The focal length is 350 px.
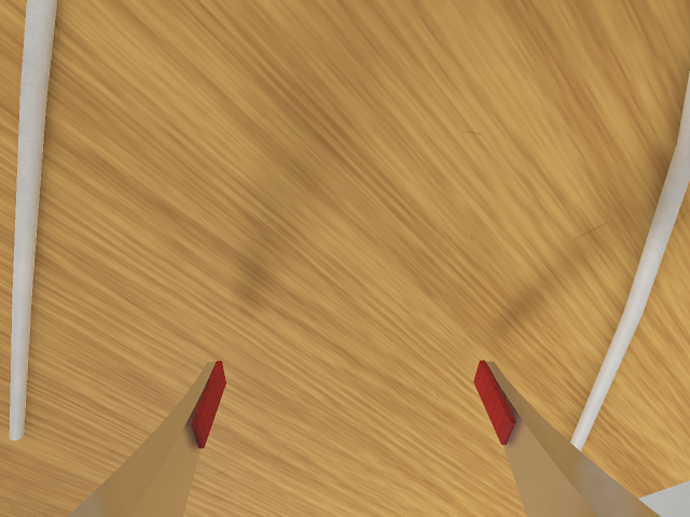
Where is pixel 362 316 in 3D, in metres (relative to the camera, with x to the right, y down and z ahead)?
(0.006, 0.019, 0.116)

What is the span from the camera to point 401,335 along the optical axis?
12.0cm

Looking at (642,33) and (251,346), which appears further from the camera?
(251,346)

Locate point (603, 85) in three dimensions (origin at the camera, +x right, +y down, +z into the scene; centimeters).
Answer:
(6.0, -4.0, 8.0)

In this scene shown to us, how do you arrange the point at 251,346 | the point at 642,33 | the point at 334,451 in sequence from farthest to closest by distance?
the point at 334,451
the point at 251,346
the point at 642,33

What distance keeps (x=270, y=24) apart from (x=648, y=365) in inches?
6.44

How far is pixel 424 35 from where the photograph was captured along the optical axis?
7.6cm

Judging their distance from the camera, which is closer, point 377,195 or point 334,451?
point 377,195

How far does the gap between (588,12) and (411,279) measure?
0.246ft

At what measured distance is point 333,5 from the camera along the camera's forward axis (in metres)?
0.073

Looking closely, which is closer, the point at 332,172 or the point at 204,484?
the point at 332,172

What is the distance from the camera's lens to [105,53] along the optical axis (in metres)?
0.078

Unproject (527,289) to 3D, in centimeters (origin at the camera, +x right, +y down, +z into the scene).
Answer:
(5.8, 1.0, 10.9)

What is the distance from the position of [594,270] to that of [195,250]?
0.121 metres

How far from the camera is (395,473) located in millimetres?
164

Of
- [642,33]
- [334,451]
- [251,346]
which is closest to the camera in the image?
[642,33]

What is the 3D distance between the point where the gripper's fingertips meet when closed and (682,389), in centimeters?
12.8

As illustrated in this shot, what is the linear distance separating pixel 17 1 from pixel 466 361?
0.156m

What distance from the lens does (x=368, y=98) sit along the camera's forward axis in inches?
3.24

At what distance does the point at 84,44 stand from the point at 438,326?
122mm

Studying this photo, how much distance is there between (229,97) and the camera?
0.083m

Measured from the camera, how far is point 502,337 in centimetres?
12.0

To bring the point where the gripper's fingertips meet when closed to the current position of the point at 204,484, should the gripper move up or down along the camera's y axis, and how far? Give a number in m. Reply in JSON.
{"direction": "down", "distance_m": 0.074}

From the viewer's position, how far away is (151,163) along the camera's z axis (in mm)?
91

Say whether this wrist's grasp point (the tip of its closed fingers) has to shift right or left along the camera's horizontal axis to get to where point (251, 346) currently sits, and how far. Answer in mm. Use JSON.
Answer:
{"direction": "left", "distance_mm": 36}

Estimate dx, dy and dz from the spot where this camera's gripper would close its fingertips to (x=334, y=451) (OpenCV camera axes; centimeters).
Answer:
(-0.7, 4.9, 4.0)

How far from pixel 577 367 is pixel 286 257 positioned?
113mm
